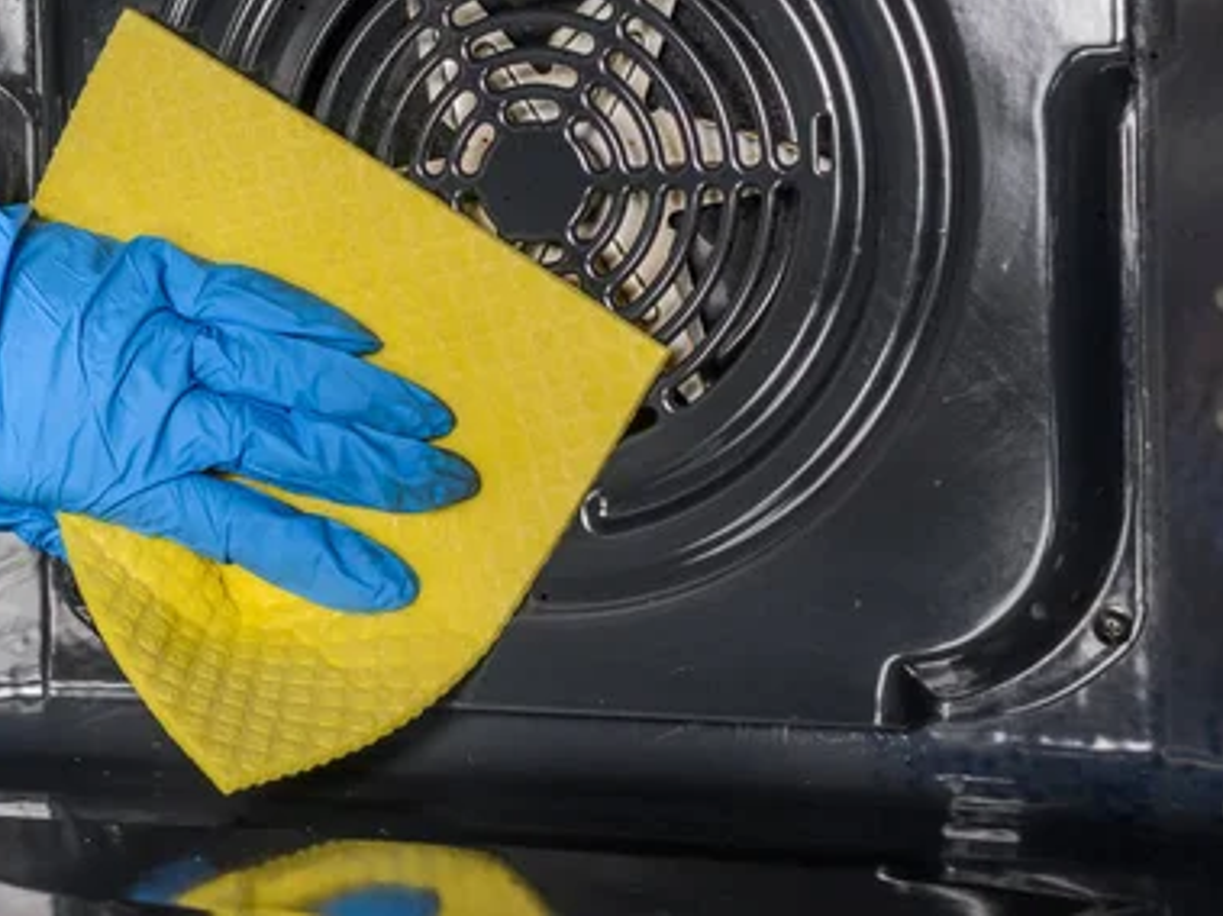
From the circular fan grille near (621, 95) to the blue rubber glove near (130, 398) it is 16.6 centimetres.
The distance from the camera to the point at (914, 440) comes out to 87.3 centimetres.
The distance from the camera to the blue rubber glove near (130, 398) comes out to 88.8 centimetres.
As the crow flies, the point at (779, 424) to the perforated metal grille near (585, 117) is 10.4 centimetres.
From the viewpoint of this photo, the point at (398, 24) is 93.8 centimetres away.
